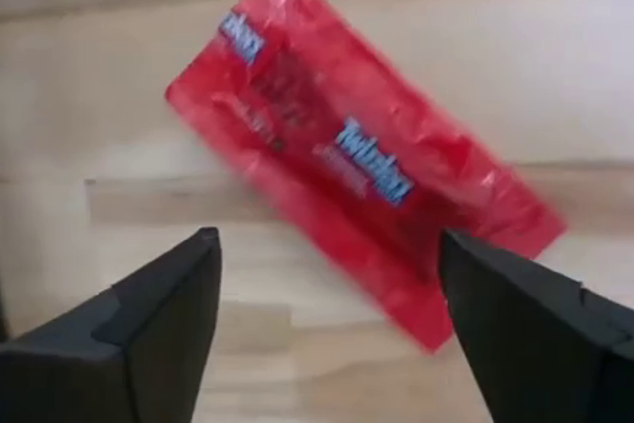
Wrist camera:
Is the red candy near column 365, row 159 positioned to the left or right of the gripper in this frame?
right
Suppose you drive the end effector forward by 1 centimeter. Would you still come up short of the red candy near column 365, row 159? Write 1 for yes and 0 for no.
1
